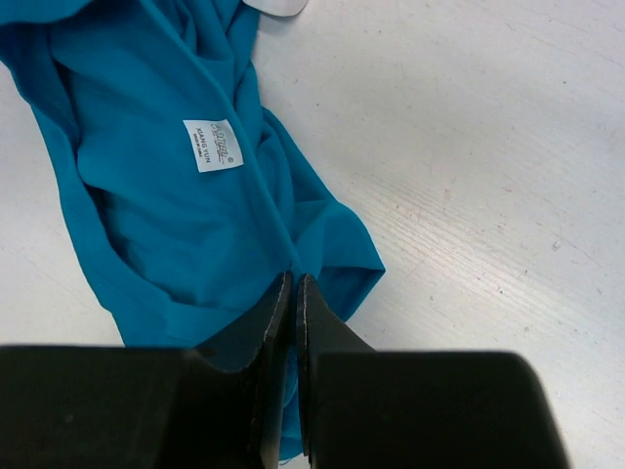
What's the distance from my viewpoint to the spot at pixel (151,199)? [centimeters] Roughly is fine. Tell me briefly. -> The spot at pixel (151,199) sits 19 centimeters from the camera.
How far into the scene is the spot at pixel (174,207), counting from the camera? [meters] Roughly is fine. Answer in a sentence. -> In camera coordinates, the spot at pixel (174,207) has a depth of 0.19 meters.
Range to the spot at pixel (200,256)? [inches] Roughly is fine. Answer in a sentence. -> Relative to the camera, the spot at pixel (200,256) sits at a depth of 7 inches.
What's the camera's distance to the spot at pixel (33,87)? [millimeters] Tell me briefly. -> The spot at pixel (33,87) sits 194 millimeters from the camera.
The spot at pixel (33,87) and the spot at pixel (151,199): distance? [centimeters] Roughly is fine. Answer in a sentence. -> A straight line from the spot at pixel (33,87) to the spot at pixel (151,199) would be 9 centimeters long.
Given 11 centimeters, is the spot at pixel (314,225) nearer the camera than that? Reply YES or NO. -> NO
